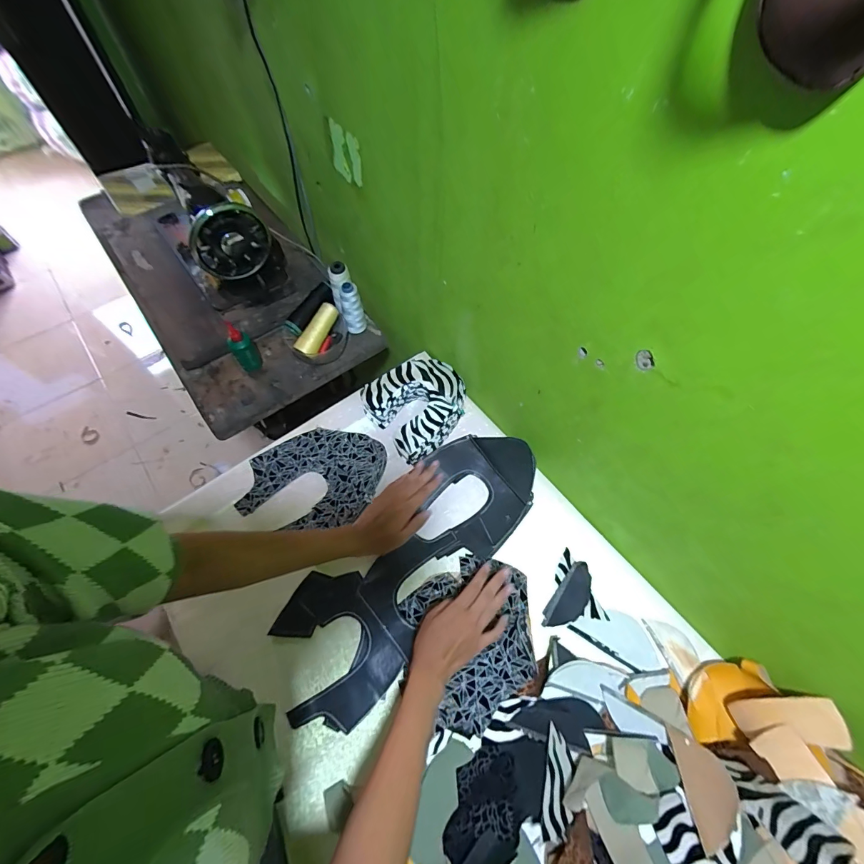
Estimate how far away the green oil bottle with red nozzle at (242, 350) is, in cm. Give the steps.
Opposite edges: (225, 322), (259, 371)
Real size ≈ 11.4 cm
Apparent size = √((259 − 225)² + (371 − 322)²) = 60 px
Focal length ≈ 400 px
Depth = focal length × real size ÷ apparent size = 400 × 11.4 ÷ 60 = 76.0 cm
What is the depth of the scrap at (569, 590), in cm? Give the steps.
Opposite edges: (584, 562), (545, 627)
Real size ≈ 11.6 cm
Apparent size = √((584 − 545)² + (627 − 562)²) = 76 px
Depth = focal length × real size ÷ apparent size = 400 × 11.6 ÷ 76 = 61.1 cm
